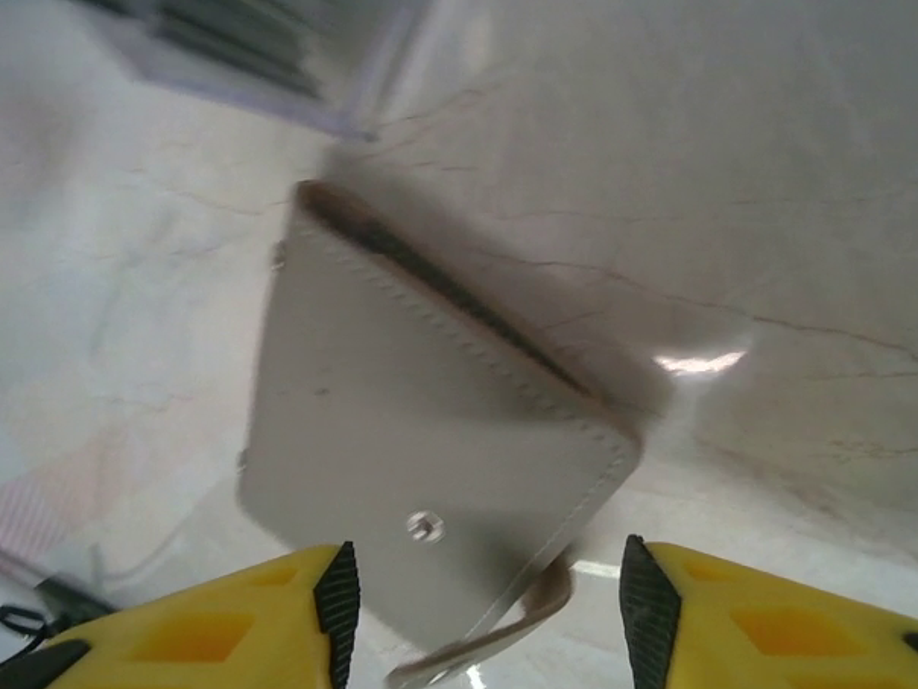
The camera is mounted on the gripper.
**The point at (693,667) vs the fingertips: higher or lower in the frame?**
Lower.

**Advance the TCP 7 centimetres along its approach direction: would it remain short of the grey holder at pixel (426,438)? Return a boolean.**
False

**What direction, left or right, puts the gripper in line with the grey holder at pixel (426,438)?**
Left.

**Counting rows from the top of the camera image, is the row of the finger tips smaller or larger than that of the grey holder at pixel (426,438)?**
Larger.

